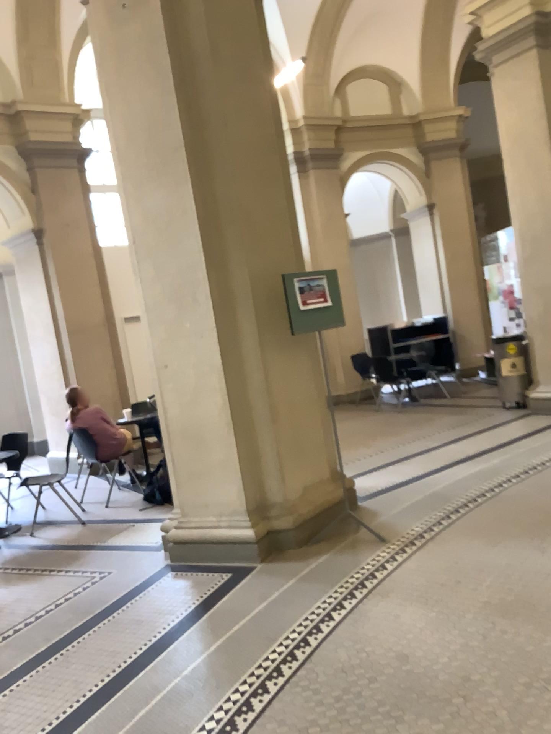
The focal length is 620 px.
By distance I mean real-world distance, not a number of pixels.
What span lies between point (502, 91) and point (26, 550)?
4.56 metres

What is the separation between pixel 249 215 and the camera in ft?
13.8

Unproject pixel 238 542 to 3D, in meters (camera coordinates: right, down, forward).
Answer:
(-0.25, 1.16, 4.05)

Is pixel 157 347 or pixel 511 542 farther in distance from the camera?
pixel 157 347

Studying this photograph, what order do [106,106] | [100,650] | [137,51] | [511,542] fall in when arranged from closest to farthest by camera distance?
1. [100,650]
2. [511,542]
3. [137,51]
4. [106,106]

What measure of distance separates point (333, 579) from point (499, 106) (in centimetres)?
261

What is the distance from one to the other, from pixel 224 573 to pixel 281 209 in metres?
2.54

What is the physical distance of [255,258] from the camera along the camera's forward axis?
13.7 ft

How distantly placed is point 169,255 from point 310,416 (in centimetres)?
148

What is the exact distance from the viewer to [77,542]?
493 centimetres

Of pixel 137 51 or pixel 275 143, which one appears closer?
pixel 137 51

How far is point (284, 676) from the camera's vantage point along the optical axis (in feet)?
8.62

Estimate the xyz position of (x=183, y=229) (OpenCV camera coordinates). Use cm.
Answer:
(-60, -88, 401)

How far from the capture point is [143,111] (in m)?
3.99

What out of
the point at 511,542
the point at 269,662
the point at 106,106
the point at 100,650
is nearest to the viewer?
the point at 269,662

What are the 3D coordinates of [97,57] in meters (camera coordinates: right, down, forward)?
(-1.21, -2.08, 4.17)

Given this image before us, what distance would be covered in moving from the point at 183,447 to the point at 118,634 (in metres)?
1.28

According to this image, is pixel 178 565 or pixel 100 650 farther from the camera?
pixel 178 565

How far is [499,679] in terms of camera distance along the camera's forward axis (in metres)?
2.39

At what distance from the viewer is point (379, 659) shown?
2648 mm

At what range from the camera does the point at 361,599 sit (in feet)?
10.5

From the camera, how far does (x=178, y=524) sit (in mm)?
4203

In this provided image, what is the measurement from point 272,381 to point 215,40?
2.30 m
